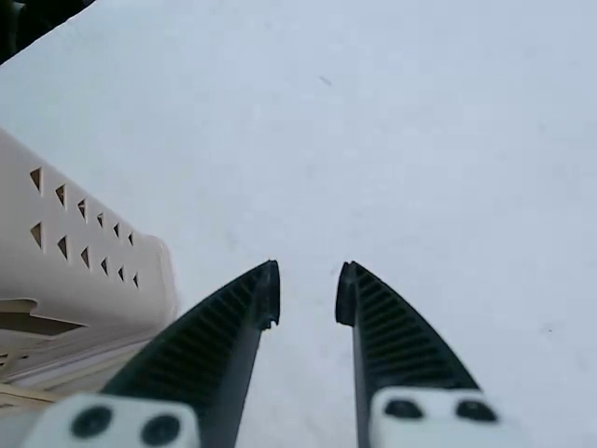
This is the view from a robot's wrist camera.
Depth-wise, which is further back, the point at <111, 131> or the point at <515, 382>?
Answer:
the point at <111, 131>
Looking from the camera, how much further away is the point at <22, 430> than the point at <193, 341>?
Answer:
17.5 centimetres
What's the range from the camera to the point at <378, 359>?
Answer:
9.4 centimetres
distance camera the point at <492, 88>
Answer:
31.5 centimetres
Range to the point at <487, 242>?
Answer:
27.5 centimetres
